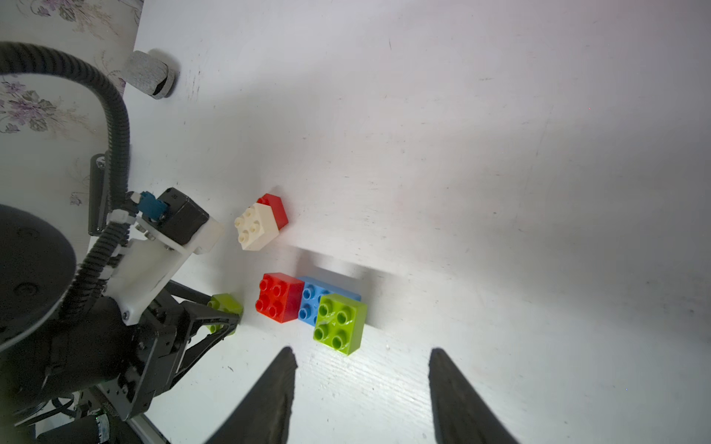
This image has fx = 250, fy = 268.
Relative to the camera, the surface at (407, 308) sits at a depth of 196 mm.
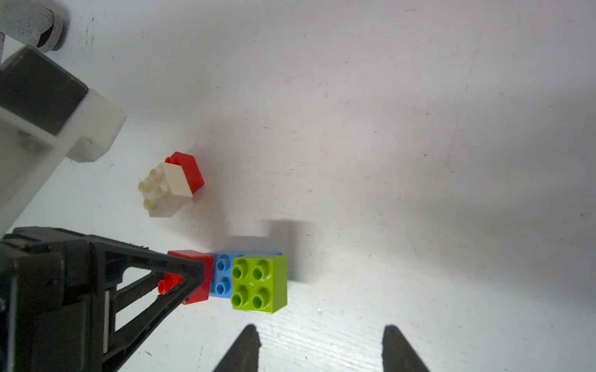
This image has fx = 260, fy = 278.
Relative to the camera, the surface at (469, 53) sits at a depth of 161 mm.
